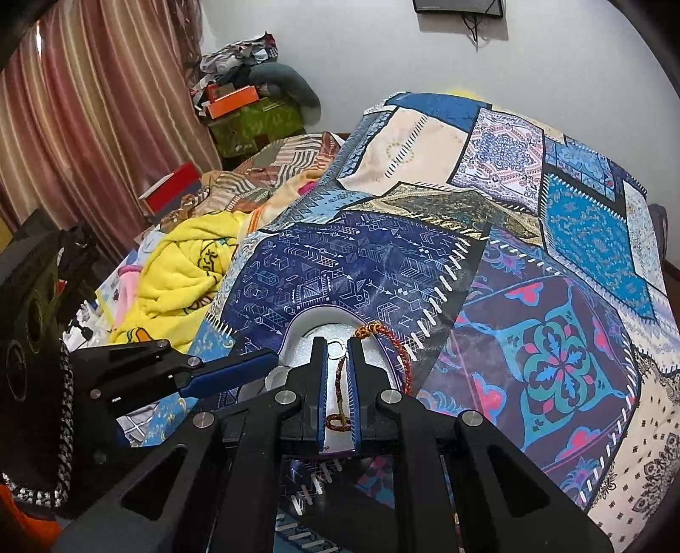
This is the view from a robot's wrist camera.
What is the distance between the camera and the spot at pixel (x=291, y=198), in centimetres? 47.2 cm.
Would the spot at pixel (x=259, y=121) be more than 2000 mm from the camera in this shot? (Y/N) N.
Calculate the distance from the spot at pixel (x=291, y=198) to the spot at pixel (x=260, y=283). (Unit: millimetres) 279 mm.
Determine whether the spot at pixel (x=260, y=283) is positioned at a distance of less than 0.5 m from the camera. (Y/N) Y.
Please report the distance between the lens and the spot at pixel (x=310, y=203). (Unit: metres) 0.339 m.
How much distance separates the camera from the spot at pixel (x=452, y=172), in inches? 15.8 in.
